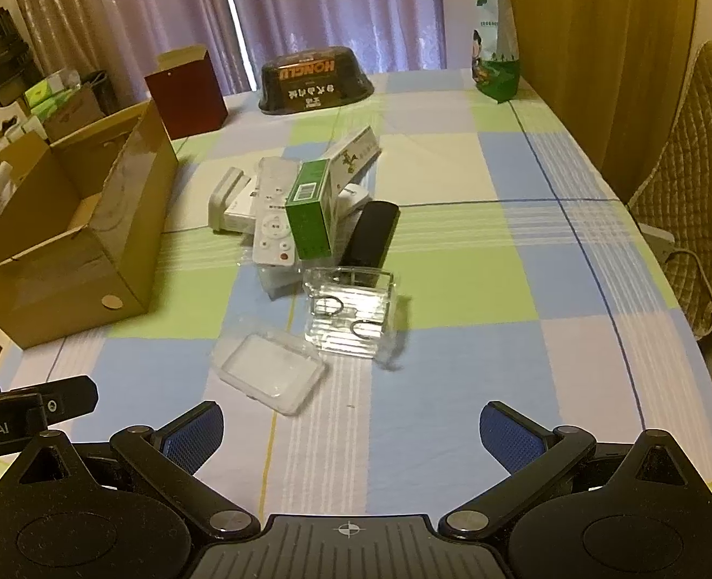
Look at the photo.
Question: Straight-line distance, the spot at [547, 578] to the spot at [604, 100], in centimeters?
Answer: roughly 102.9 centimeters

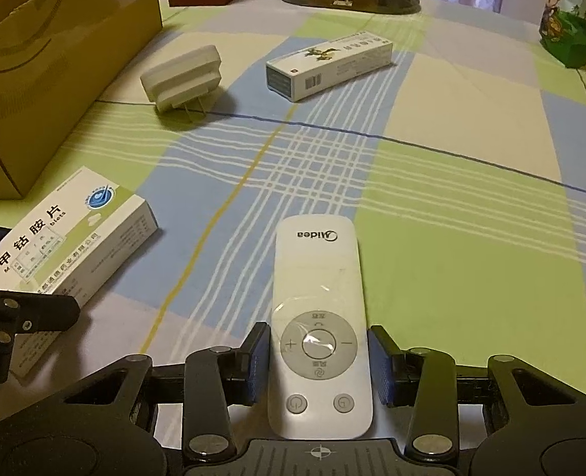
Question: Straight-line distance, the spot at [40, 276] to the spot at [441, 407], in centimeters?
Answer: roughly 19.2 centimeters

